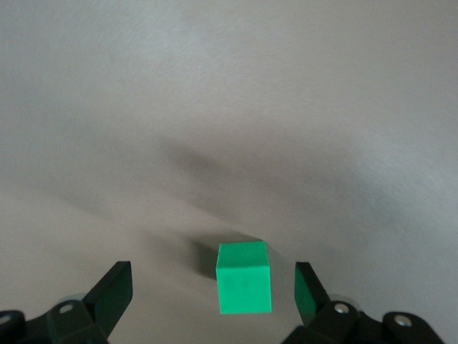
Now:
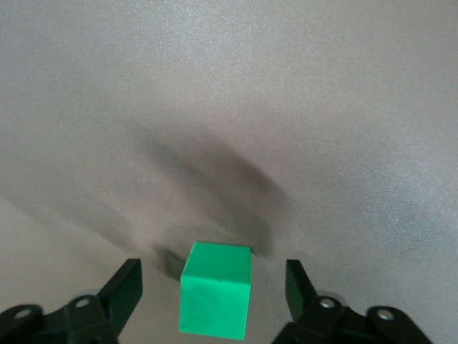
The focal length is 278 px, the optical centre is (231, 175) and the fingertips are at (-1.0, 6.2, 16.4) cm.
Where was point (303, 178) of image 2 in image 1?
[296, 180]
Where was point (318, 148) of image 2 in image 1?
[303, 155]
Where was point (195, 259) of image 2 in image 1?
[223, 255]
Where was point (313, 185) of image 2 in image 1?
[304, 184]
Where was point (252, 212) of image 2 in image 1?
[261, 211]
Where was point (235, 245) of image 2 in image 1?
[252, 241]
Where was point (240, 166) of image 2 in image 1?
[246, 176]
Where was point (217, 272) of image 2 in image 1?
[242, 262]
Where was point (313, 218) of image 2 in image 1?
[309, 210]
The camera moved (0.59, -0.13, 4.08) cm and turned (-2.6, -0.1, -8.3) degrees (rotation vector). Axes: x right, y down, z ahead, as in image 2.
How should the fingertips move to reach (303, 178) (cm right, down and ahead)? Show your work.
In image 1: (296, 180)
Lens distortion: small
With the camera's turn undone = (296, 180) rotated by (2.6, 0.1, 8.3) degrees = (296, 177)
Disparity in x = 296 - 303 = -7 px, too small to triangulate
Depth by eye ≈ 15.2 cm
Right of the camera = (x - centre x) * depth / focal length = (303 - 231) * 15.2 / 278 = 3.9 cm
Down from the camera = (y - centre y) * depth / focal length = (178 - 175) * 15.2 / 278 = 0.2 cm
From the fingertips = (right, down, depth) - fingertips = (3.9, 0.2, 15.2) - (-1.0, 6.2, 16.4) = (4.9, -6.0, -1.2) cm
Is that point where the fingertips would close? no
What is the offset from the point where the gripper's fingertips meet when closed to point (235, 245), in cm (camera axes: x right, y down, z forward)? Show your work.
In image 1: (252, 241)
Lens distortion: small
With the camera's turn undone = (252, 241) rotated by (2.6, 0.1, 8.3) degrees = (244, 230)
Disparity in y = 230 - 245 = -15 px
Pixels from centre = 230 - 175 = 55 px
Depth = (focal length * move down - pixels from centre * move ahead) / disparity = (278 * (-0.13) - 55 * 4.08) / (-15) = (-36.14 - 224.4) / (-15) = -260.54 / (-15) = 17.4 cm
Right of the camera = (x - centre x) * depth / focal length = (235 - 231) * 17.4 / 278 = 0.3 cm
Down from the camera = (y - centre y) * depth / focal length = (245 - 175) * 17.4 / 278 = 4.4 cm
From the fingertips = (right, down, depth) - fingertips = (0.3, 4.4, 17.4) - (-1.0, 6.2, 16.4) = (1.3, -1.8, 1.0) cm
Is that point where the fingertips would close? maybe
